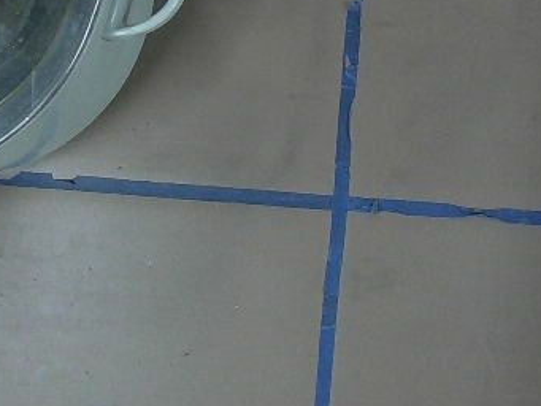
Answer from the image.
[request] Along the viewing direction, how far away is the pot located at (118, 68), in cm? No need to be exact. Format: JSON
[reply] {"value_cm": 41}
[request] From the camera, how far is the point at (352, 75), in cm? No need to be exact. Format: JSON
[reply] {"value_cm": 48}
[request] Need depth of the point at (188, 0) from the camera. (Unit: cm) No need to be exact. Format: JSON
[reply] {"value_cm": 47}
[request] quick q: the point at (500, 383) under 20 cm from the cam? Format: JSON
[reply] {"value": false}
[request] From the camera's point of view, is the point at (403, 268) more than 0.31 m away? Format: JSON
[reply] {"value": true}
